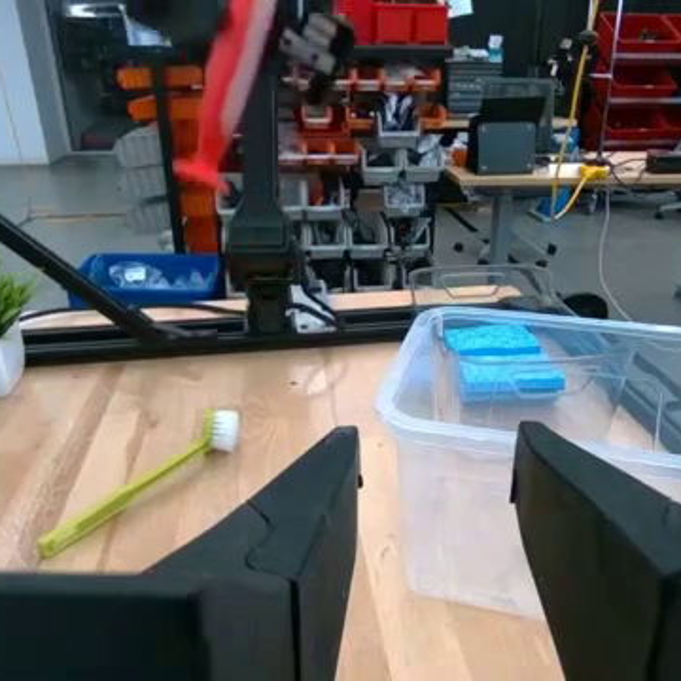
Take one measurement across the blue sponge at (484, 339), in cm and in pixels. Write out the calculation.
Physical span ≈ 7.3 cm
Edge pixels: (445, 339), (536, 339)
Span in pixels = 536 − 445 = 91 px
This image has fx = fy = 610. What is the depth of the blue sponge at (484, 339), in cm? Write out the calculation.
Depth = focal length × physical span ÷ span in pixels = 610 × 7.3 ÷ 91 = 48.9 cm
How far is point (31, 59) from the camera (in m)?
4.90
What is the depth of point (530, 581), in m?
0.39
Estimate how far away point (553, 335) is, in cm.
49.0
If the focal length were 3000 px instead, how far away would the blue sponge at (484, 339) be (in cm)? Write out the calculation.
Depth = focal length × physical span ÷ span in pixels = 3000 × 7.3 ÷ 91 = 240.7 cm
